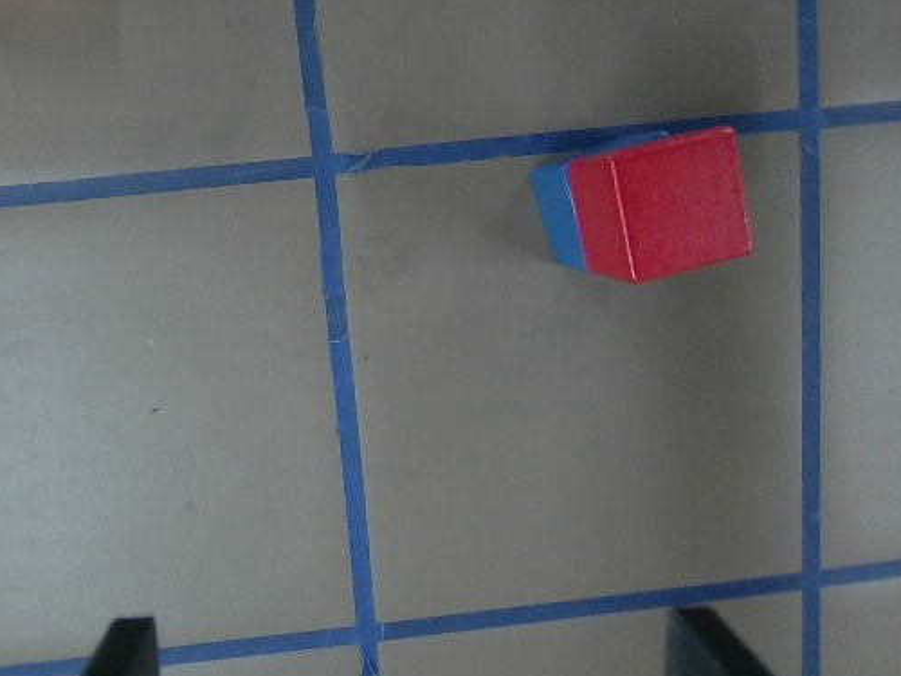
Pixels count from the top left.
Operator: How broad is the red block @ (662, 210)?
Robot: 6.2 centimetres.
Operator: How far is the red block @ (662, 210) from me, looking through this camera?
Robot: 31.0 centimetres.
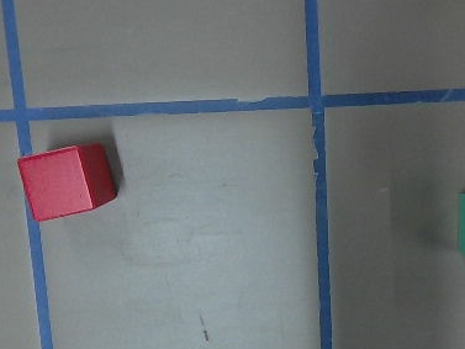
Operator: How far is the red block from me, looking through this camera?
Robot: 41.9 centimetres.
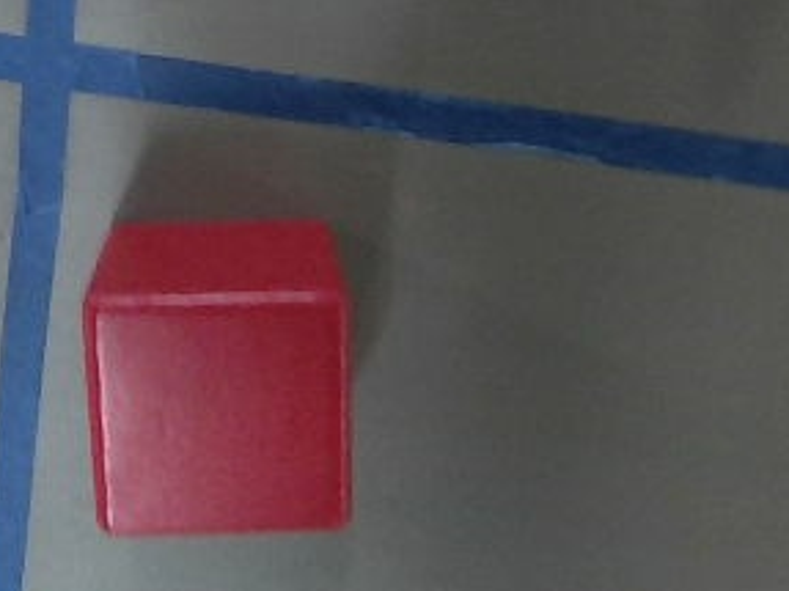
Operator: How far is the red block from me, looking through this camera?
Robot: 23.2 centimetres.
